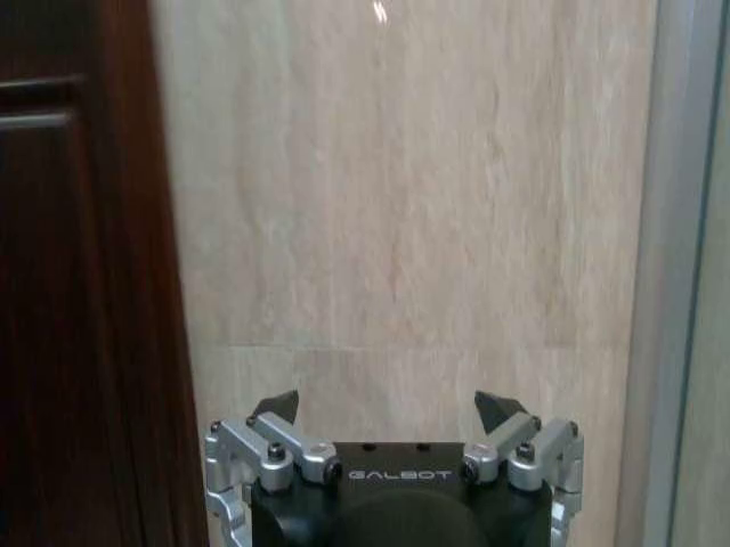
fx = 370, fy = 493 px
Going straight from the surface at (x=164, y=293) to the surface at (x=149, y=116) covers 147 mm.
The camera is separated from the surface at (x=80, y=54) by 518 mm.
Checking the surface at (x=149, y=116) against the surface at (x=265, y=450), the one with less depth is the surface at (x=265, y=450).
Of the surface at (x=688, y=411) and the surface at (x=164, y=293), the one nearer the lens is the surface at (x=688, y=411).
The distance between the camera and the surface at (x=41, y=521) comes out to 650 mm.
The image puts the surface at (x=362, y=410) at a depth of 435 mm.
